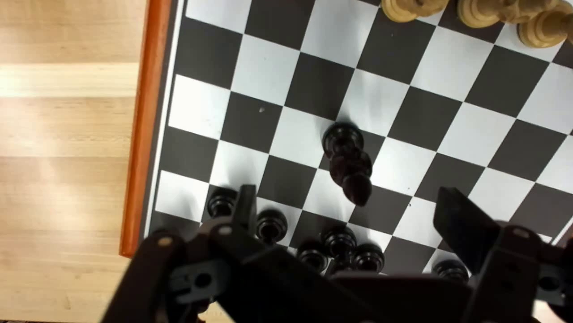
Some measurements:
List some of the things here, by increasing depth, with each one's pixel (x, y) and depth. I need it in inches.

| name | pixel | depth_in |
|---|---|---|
| black chess piece | [350, 167] | 7.3 |
| light wooden chess piece | [548, 28] | 7.6 |
| chess board | [249, 91] | 9.2 |
| black chess piece | [221, 202] | 10.2 |
| black chess piece | [339, 242] | 10.5 |
| black chess piece | [369, 257] | 10.7 |

